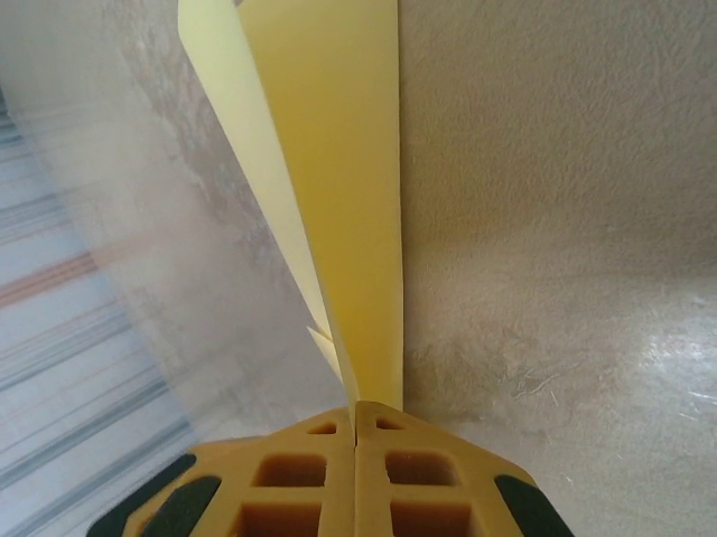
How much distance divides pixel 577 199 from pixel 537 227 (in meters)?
0.012

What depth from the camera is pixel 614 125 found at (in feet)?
0.265

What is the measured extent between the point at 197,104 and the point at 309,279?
9.3cm

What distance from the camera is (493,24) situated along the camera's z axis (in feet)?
0.291

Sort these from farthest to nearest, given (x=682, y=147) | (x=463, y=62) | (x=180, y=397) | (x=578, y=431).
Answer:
(x=180, y=397), (x=578, y=431), (x=463, y=62), (x=682, y=147)

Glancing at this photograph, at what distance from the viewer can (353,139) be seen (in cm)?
12.6

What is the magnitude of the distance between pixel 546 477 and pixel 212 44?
18.9cm

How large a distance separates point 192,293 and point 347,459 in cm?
29.4

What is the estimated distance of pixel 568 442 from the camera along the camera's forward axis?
123mm

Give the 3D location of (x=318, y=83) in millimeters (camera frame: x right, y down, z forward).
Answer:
(-11, -52, 125)

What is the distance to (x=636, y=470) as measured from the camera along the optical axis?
0.361 feet

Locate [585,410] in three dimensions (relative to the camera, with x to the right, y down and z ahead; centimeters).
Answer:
(6.0, 3.7, 11.4)

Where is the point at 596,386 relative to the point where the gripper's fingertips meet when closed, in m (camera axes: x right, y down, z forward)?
(0.059, -0.004, 0.014)

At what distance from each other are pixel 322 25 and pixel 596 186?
0.080 meters

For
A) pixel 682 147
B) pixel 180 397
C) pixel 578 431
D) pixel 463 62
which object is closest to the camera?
pixel 682 147

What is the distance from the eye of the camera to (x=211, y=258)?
0.885ft

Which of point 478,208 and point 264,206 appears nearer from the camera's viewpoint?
point 478,208

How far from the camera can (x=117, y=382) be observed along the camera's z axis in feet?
2.132

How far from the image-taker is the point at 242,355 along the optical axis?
0.308 meters

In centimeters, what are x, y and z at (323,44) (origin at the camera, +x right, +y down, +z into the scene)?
(-0.9, -6.0, 11.9)

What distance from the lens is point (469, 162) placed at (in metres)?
0.107

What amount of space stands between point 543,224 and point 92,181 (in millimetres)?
445

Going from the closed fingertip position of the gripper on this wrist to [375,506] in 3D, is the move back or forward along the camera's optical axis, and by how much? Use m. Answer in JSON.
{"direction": "back", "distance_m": 0.037}

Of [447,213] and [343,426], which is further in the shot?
[447,213]

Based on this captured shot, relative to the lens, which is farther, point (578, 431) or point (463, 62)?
point (578, 431)

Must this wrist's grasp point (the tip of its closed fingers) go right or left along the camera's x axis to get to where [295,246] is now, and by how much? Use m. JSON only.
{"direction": "left", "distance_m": 0.026}

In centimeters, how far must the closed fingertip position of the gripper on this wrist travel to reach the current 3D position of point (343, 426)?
1.5
